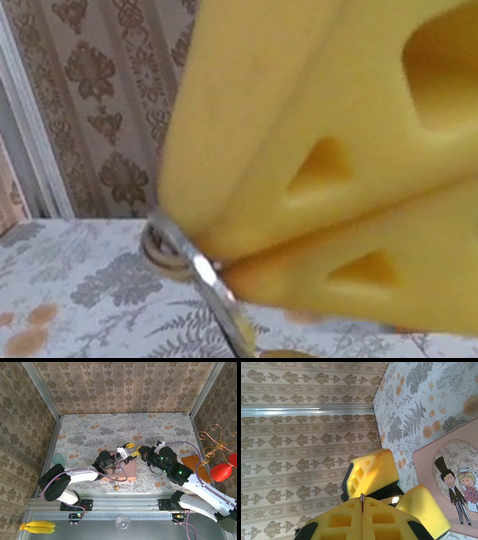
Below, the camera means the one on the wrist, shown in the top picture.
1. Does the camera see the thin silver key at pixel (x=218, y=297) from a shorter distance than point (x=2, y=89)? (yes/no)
Yes.
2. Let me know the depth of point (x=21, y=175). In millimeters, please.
816 mm.
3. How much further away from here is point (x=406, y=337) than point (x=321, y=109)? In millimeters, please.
434 mm.
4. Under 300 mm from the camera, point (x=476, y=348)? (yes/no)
No.
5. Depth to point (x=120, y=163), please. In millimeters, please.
792 mm.
